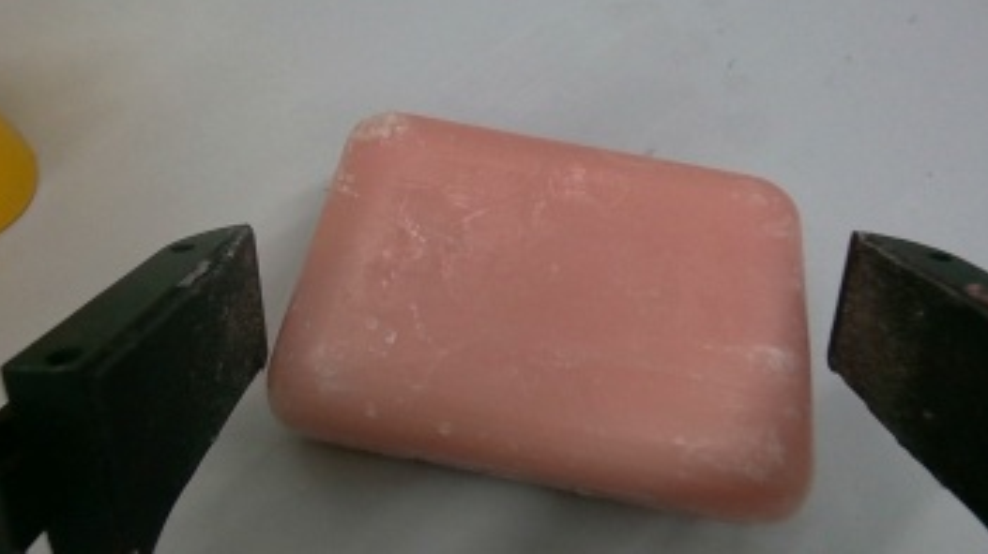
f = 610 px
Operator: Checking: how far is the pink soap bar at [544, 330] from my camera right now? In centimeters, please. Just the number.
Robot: 8.5
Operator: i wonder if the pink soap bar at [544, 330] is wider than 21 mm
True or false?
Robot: True
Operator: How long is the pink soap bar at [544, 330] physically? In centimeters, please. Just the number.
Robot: 7.3
